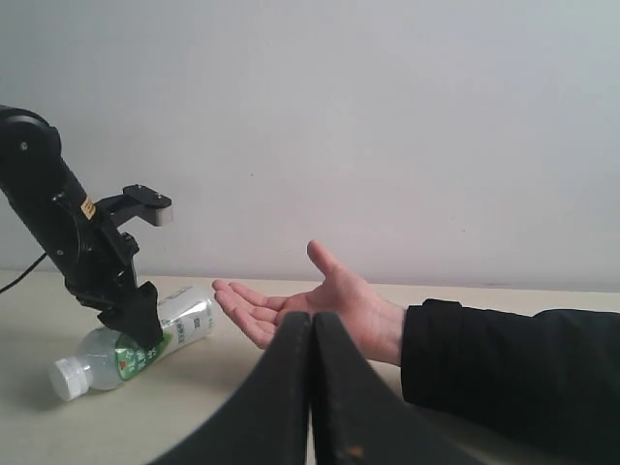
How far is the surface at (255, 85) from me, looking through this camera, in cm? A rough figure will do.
66 centimeters
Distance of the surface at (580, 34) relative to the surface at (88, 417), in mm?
684 millimeters
